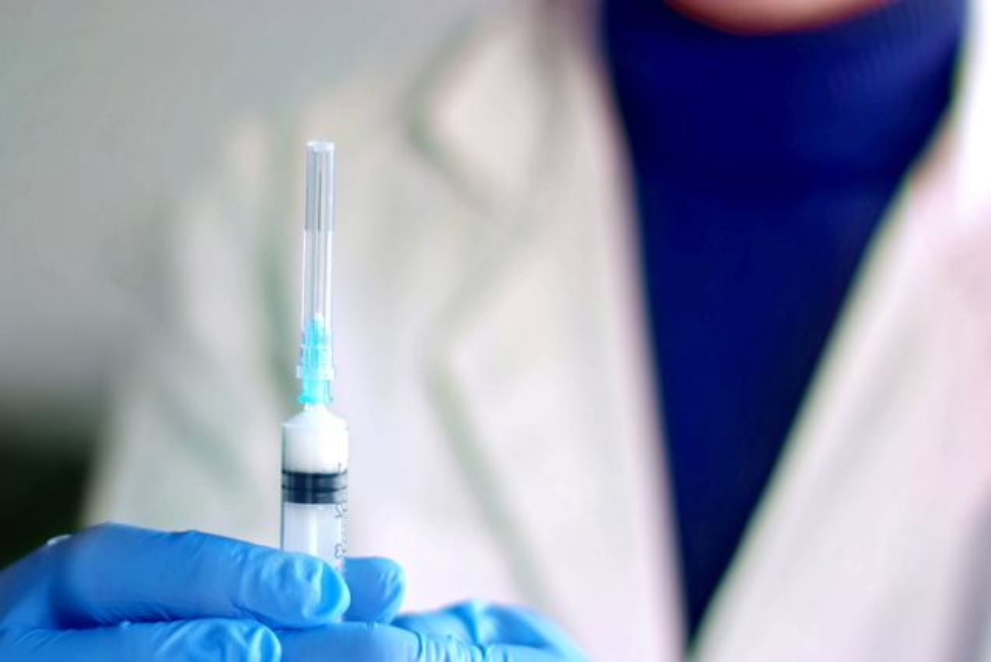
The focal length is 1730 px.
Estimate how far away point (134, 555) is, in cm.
32.6
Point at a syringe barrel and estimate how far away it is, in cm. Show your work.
Position in the image: (315, 485)
Edge pixels: (313, 407), (317, 556)
Span in the image = √((317 - 313)² + (556 - 407)²) = 149 px
True span ≈ 2.8 cm
Distance from the camera = focal length × true span / span in the image = 1730 × 2.8 / 149 = 32.5 cm
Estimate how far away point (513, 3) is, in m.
0.43
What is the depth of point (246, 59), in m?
0.42
